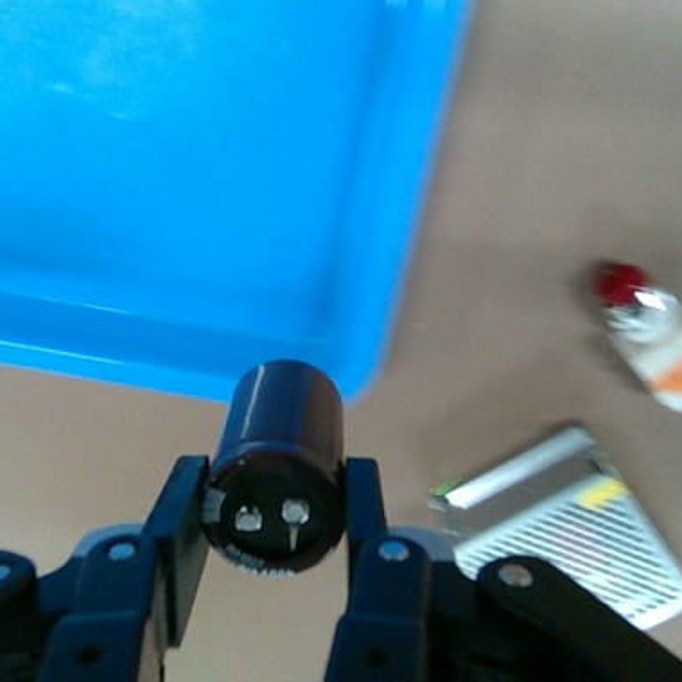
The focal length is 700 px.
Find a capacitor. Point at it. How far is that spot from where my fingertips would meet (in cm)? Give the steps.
Where the fingertips would meet: at (274, 521), depth ≈ 16.4 cm
Capacitor: at (273, 463), depth ≈ 13.6 cm
Ahead = object depth − fingertip depth = 13.6 − 16.4 = -2.8 cm
Right of the fingertips ≈ 0.2 cm
Down from the fingertips ≈ -2.2 cm
Straight-line distance = √(ahead² + right² + down²) = √((-2.8)² + 0.2² + (-2.2)²) = 3.6 cm
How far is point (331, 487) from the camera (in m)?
0.14
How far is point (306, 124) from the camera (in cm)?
32.2
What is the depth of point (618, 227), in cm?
33.9
